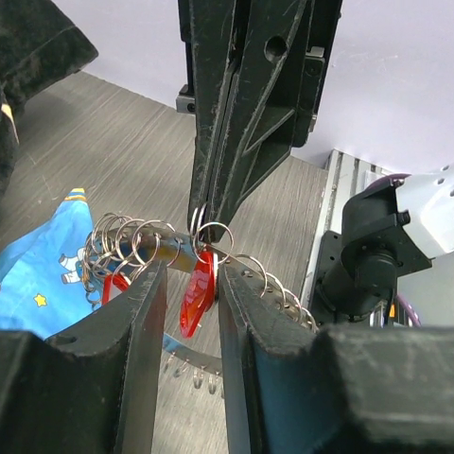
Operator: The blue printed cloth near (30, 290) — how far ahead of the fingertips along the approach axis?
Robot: That'd be 0.088 m.
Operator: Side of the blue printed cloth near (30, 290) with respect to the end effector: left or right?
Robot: Should be left.
